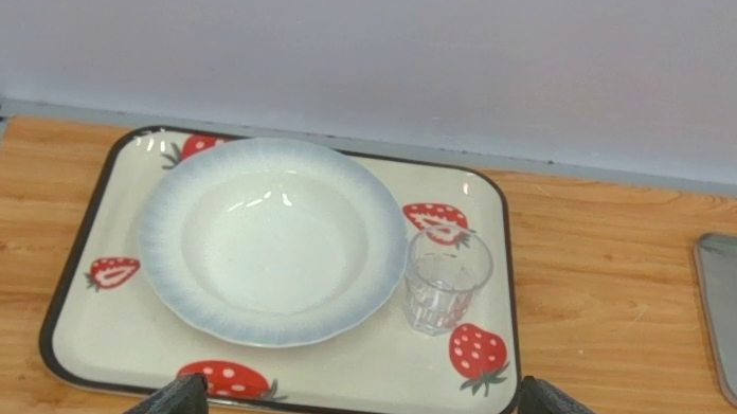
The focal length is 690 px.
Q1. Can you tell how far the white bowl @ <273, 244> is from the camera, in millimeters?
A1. 564 mm

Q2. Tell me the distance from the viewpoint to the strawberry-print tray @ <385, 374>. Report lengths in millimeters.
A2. 527 mm

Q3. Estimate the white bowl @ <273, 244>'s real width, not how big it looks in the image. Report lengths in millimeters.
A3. 206 mm

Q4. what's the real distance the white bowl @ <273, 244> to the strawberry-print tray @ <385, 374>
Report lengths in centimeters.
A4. 14.2 cm

